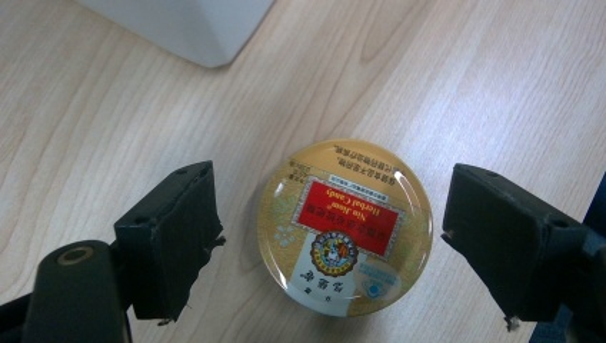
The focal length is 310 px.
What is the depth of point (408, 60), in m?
0.154
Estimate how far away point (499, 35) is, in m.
0.154
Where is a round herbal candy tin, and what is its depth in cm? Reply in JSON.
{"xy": [345, 227], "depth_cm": 12.1}
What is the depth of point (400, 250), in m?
0.119
